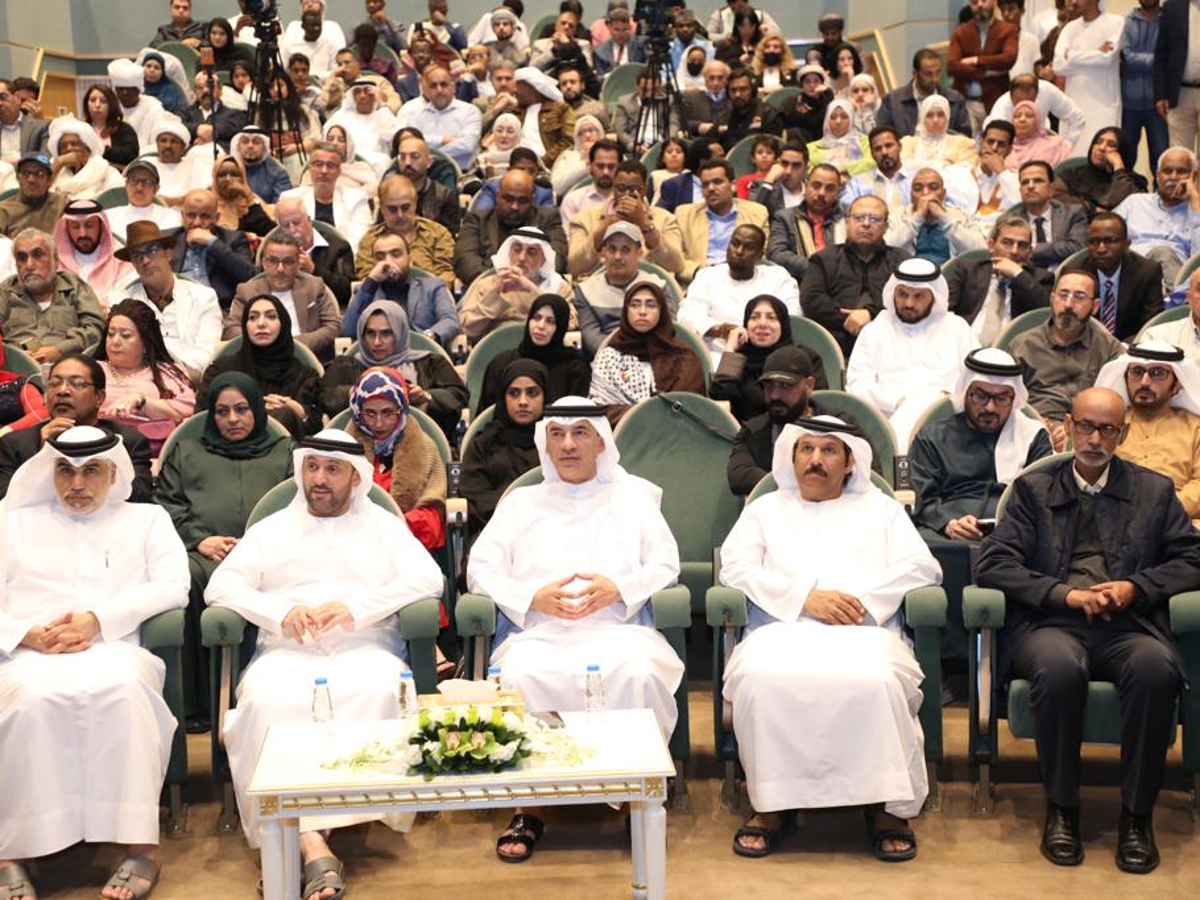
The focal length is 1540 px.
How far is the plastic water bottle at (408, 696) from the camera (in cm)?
406.6
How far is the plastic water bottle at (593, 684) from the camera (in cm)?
416.4
